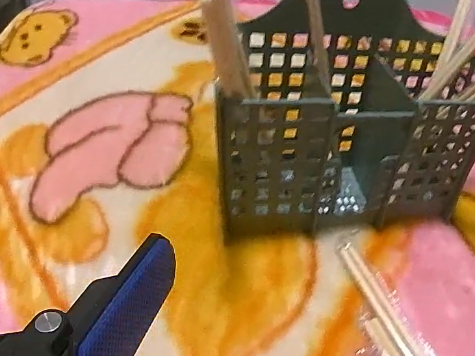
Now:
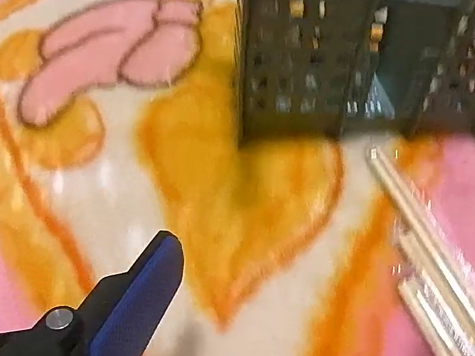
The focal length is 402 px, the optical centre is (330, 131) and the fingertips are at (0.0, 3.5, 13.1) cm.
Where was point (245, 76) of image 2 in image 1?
[225, 189]
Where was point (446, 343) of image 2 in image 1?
out of view
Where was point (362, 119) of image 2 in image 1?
[333, 216]
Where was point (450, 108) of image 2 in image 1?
[416, 200]
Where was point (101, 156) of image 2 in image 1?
[106, 253]
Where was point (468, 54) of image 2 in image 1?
[426, 155]
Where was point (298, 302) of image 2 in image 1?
out of view
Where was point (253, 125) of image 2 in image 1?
[236, 226]
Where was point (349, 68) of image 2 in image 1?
[316, 179]
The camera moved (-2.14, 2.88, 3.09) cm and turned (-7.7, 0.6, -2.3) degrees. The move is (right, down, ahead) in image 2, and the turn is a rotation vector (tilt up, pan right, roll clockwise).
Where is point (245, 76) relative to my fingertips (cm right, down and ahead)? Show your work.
Same point in image 1: (225, 189)
Lens distortion: too large to triangulate
Estimated depth ≈ 19.9 cm
Right of the camera = (x - centre x) × depth / focal length = (245 - 330) × 19.9 / 402 = -4.2 cm
Down from the camera = (y - centre y) × depth / focal length = (76 - 131) × 19.9 / 402 = -2.7 cm
From the fingertips = (right, down, depth) - fingertips = (-4.2, -2.7, 19.9) - (0.0, 3.5, 13.1) = (-4.2, -6.2, 6.8) cm
Is that point where the fingertips would close? no
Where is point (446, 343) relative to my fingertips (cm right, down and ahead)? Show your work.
Same point in image 1: out of view, so can't triangulate
Estimated depth ≈ 16.0 cm
Right of the camera ≈ 5.3 cm
Down from the camera ≈ 9.8 cm
From the fingertips = (right, down, depth) - fingertips = (5.3, 9.8, 16.0) - (0.0, 3.5, 13.1) = (5.3, 6.3, 2.9) cm
Is that point where the fingertips would close? no
